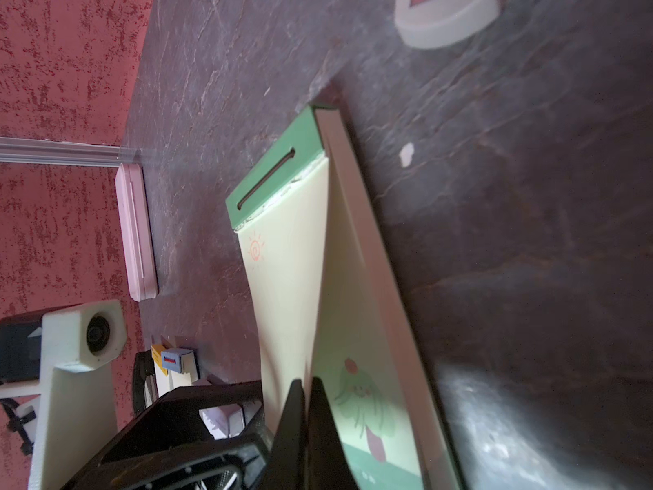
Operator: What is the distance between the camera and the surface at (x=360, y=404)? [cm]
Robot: Roughly 11.0 cm.
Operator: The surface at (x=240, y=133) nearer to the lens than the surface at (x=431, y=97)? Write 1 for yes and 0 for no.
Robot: 0
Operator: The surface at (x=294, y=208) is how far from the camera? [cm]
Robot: The depth is 12.1 cm.
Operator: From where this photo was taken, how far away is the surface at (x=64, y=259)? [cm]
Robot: About 53.7 cm.
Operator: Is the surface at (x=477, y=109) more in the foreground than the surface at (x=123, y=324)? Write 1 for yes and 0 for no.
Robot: 1
